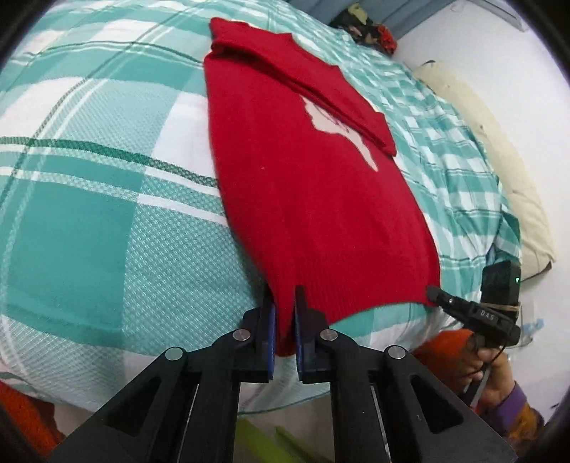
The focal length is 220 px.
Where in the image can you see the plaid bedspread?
[89, 214]

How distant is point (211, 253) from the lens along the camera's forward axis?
103 millimetres

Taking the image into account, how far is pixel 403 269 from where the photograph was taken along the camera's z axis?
201mm

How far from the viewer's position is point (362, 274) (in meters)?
0.162

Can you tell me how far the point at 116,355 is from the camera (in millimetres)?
64

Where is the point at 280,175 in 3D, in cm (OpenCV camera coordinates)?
(-0.1, -4.1, 14.6)

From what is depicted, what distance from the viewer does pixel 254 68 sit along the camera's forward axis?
0.190 meters

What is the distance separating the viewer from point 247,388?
4.09 inches

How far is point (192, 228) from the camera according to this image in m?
0.101

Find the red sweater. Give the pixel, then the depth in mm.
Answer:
(314, 185), 161 mm

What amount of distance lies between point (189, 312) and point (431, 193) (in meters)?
0.562

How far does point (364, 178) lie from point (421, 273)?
135 millimetres

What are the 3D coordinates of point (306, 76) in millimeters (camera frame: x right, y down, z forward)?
(33, -215, 239)

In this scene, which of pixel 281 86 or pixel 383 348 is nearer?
pixel 383 348

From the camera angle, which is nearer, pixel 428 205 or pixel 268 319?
pixel 268 319

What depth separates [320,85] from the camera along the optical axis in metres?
0.251

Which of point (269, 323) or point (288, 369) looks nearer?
point (269, 323)

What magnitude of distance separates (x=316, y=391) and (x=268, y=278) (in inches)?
4.57

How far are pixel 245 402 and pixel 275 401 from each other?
27 mm
